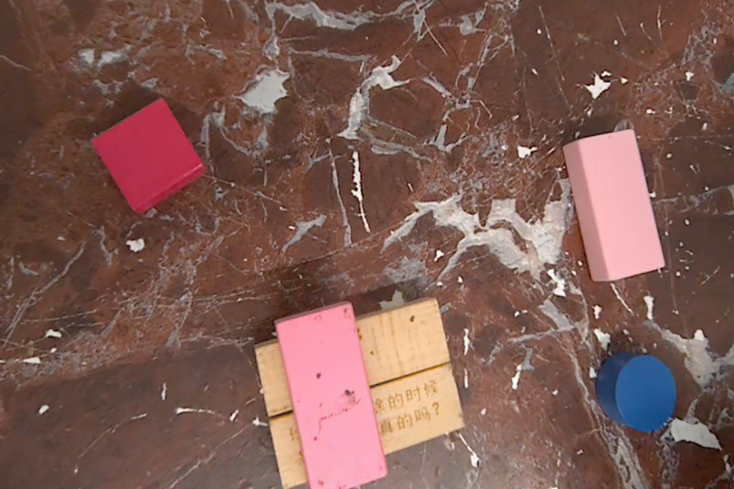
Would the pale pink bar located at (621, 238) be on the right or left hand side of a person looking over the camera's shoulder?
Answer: right
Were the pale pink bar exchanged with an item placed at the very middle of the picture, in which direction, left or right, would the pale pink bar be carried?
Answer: left
